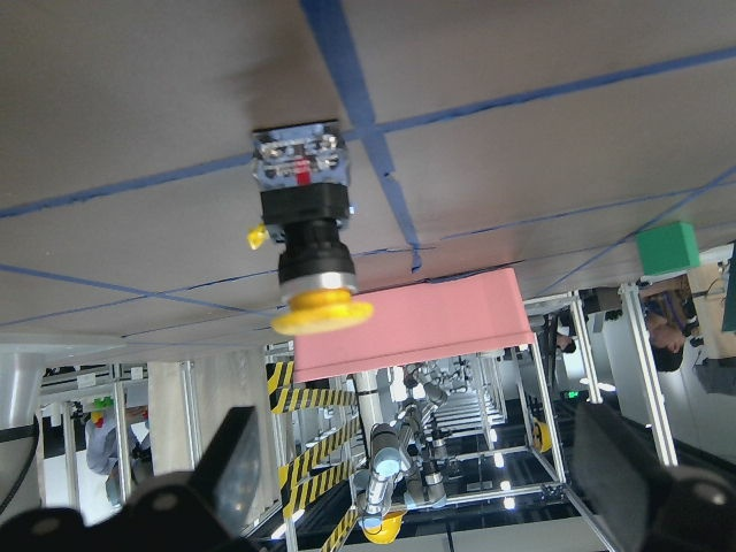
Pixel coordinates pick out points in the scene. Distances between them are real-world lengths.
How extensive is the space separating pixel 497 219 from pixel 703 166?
0.14 m

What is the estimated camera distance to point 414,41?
0.14 metres

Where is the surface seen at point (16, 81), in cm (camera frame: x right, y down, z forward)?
(-8.6, -4.6, 12.8)

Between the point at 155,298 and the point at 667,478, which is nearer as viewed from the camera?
the point at 667,478

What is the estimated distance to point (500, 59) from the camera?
0.522 feet

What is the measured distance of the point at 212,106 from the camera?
0.16m

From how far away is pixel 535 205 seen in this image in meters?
0.39

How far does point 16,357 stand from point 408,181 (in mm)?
557

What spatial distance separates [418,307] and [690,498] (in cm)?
59.1

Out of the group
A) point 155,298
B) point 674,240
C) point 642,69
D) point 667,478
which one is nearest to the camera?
point 667,478

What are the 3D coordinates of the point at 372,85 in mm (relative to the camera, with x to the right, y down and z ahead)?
(-2, -57, 163)

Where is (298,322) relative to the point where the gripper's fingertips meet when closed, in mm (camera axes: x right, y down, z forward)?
(-43, -19, 58)

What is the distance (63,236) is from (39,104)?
14.1cm

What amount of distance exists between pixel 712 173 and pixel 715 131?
0.413 feet

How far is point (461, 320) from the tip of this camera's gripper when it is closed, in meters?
0.53

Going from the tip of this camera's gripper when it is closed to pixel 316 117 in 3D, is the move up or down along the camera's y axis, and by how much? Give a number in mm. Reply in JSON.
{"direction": "up", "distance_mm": 91}

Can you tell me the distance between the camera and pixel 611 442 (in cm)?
12.2

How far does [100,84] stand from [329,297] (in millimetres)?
109

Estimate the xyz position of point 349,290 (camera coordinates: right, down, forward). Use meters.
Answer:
(-0.012, 0.007, 0.223)

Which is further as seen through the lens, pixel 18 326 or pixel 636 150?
pixel 18 326

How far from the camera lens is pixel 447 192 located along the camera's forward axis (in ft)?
1.02

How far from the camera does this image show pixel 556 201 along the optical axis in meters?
0.39

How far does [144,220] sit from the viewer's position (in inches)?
10.24

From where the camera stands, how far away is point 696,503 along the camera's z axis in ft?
0.31

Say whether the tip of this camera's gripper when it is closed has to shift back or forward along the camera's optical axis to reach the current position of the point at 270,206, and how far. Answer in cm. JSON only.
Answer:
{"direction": "forward", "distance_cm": 6.0}

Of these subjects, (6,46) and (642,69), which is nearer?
(6,46)

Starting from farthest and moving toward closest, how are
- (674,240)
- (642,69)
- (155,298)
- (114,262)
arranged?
1. (674,240)
2. (155,298)
3. (114,262)
4. (642,69)
